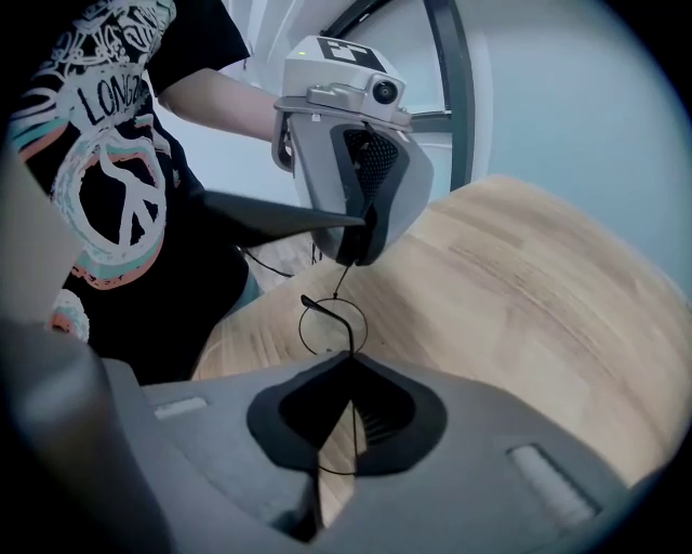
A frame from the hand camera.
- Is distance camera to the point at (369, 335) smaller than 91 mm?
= no
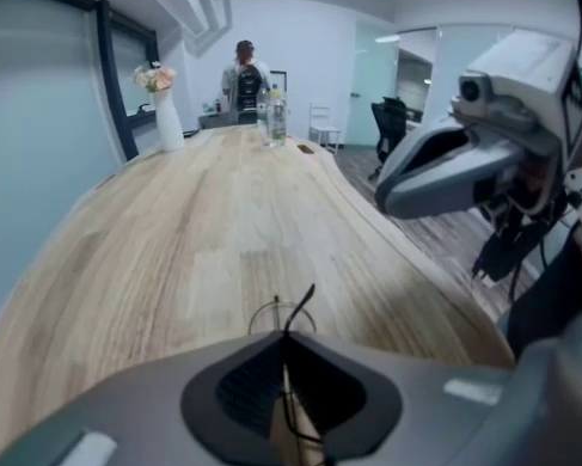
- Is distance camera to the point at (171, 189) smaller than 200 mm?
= no
